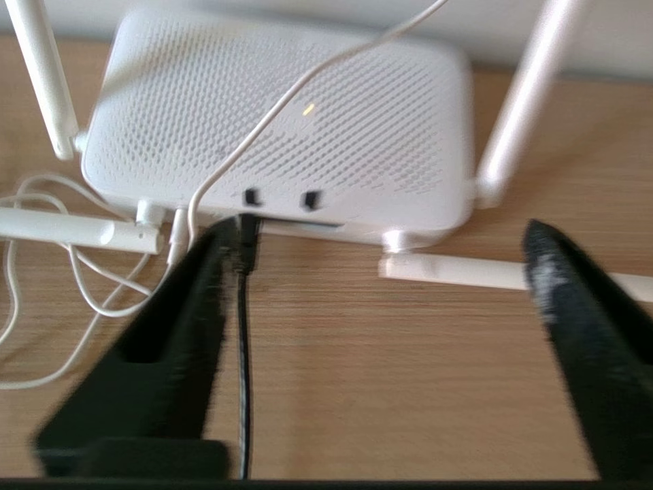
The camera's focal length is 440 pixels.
Question: Who's farther from the camera here, pixel (592,147) or pixel (187,172)?
Answer: pixel (592,147)

Question: Looking at this photo, what's the depth of pixel (448,402)?
Answer: 25.0 centimetres

Question: Checking: how far is pixel (385,193) from my camera right now?
Answer: 25.5 centimetres

Question: Could you estimate how far pixel (189,192) is from the camera?
Answer: 25.0 centimetres

Question: What is the true 3D distance from pixel (417,102) to pixel (187,172)?
Answer: 14.4 centimetres

Question: the camera and pixel (417,102) more than 20 centimetres apart? True or false?
Answer: true

